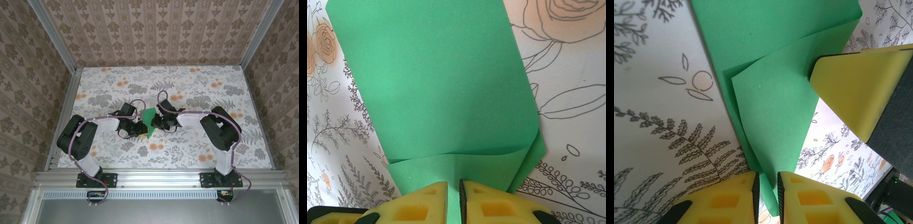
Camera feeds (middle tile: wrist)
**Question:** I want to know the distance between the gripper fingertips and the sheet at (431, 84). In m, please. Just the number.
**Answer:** 0.050

